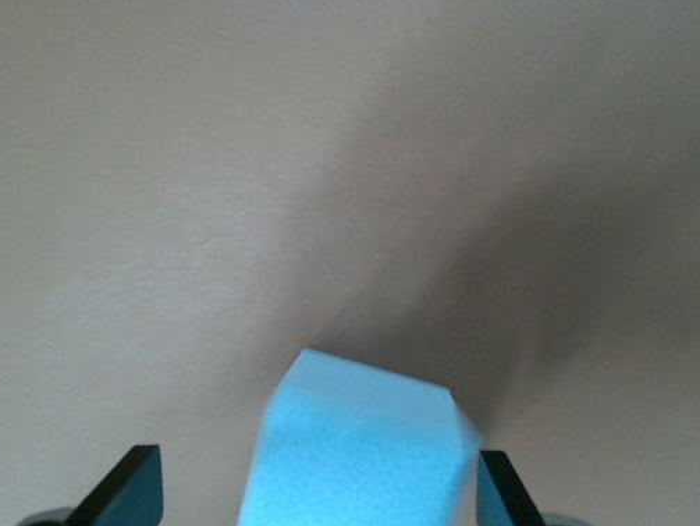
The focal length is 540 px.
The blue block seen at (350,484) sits 5.9 in from the camera.
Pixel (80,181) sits 8.4 in from the camera.
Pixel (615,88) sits 7.8 in from the camera.
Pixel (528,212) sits 8.1 in from the camera.
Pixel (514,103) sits 7.9 in from the camera.
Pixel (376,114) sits 8.0 in from the camera.
